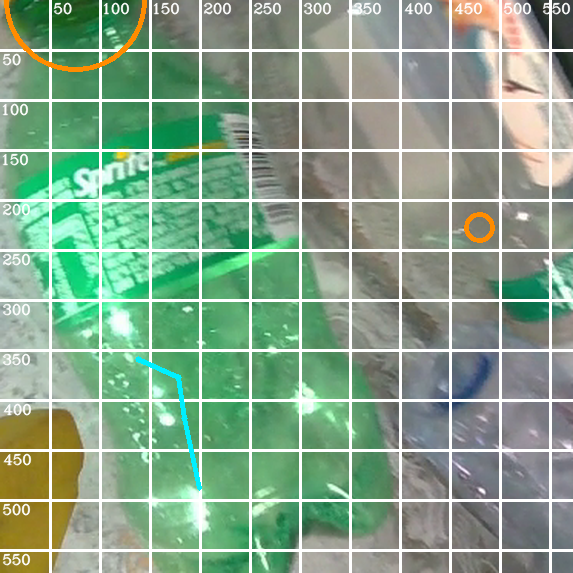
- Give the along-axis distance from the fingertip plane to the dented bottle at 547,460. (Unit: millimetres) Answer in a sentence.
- The along-axis distance from the fingertips to the dented bottle at 547,460 works out to 58 mm.
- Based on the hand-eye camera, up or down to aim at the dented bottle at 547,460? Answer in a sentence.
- Aiming the end effector at the dented bottle at 547,460 requires, in the camera image, a move down.
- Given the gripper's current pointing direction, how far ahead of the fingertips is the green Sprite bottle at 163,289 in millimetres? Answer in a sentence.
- The approach depth from the fingertips to the green Sprite bottle at 163,289 is about 31 mm.
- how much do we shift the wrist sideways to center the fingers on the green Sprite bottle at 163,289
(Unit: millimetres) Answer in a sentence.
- Measured sideways from the fingers, the position of the green Sprite bottle at 163,289 is 42 mm left.
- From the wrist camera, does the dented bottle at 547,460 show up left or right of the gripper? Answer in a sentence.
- Aligning the TCP with the dented bottle at 547,460 requires a shift to the right.
